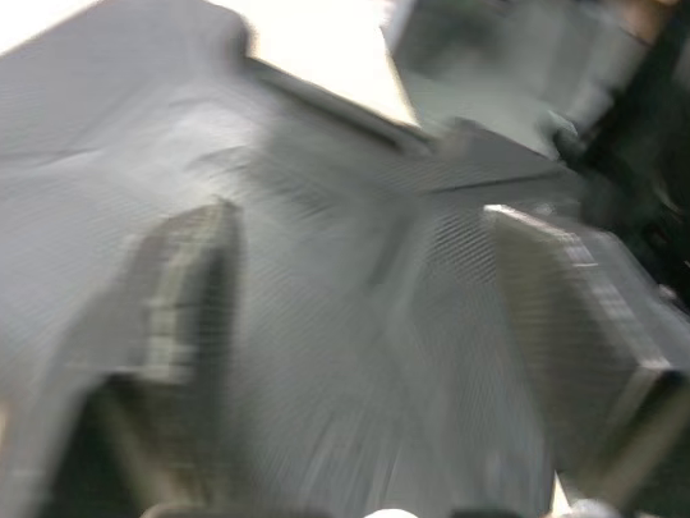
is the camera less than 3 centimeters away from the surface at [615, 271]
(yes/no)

no

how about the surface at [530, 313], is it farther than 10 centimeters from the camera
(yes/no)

no

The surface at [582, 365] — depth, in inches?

2.7 inches

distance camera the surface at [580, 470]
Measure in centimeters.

7.1 centimeters

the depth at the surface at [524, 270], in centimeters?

8.5 centimeters

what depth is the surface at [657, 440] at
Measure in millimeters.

62 millimeters

